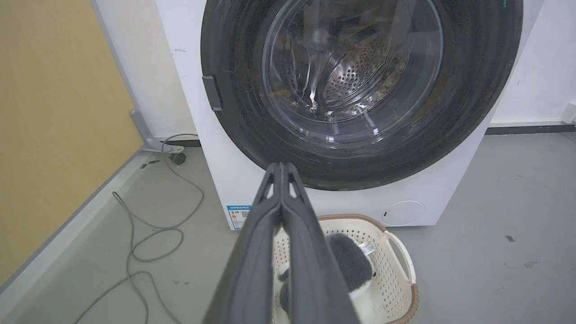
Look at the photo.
### Tell me the distance from the viewpoint to the door located at (351,71). (Unit: meters) Round it. Just the number.
0.43

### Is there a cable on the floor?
Yes, a grey cable lies on the floor on the left.

### Determine whether the spot at pixel (56,143) is positioned at a distance of less than 1.5 metres from the camera.
Yes.

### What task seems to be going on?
Doing laundry

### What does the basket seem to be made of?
Plastic

